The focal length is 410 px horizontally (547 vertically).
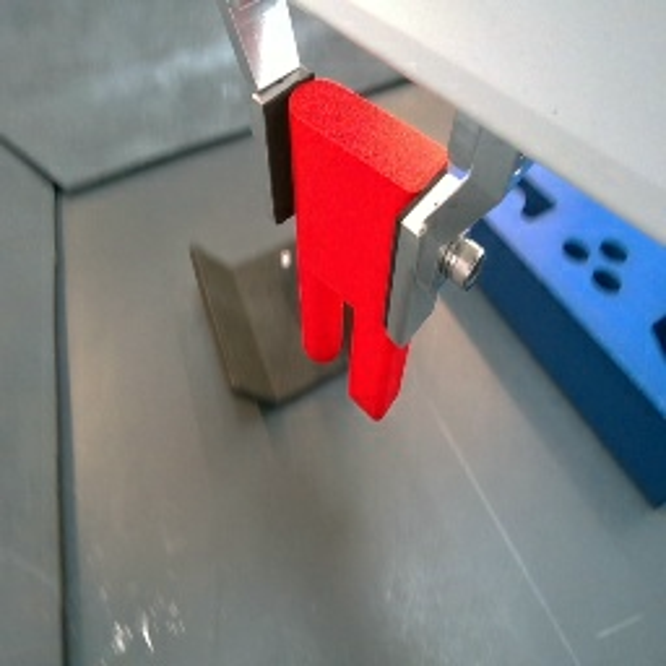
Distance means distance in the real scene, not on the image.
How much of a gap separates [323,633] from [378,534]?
53mm

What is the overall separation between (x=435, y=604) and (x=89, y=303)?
0.33 meters

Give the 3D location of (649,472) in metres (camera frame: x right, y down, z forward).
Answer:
(0.198, 0.064, 0.246)

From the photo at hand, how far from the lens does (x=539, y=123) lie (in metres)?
0.07

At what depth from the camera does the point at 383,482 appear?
0.27 m

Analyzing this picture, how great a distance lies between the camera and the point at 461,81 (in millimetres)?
73

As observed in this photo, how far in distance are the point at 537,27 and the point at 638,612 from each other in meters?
0.26

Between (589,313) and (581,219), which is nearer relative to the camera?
(589,313)

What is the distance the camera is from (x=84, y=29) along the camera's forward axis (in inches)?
17.31

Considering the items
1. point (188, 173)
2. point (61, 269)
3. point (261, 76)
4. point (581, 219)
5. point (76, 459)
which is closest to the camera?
point (261, 76)

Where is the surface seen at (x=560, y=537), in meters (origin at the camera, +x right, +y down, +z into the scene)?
(0.143, 0.093, 0.244)

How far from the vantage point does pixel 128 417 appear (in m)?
0.30

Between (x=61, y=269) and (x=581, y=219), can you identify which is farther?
(x=61, y=269)

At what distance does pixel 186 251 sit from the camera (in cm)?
38.9

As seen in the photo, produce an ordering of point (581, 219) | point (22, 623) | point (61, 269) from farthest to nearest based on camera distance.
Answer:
point (61, 269) → point (581, 219) → point (22, 623)

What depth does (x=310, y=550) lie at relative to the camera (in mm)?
248

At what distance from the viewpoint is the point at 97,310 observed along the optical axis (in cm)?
35.5

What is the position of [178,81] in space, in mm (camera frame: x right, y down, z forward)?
(-169, -216, 463)

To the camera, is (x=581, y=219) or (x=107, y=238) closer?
(x=581, y=219)

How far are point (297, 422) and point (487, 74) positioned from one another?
0.794 ft

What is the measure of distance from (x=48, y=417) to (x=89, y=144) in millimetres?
263

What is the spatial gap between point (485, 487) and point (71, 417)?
11.74 inches

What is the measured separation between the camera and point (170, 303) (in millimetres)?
356
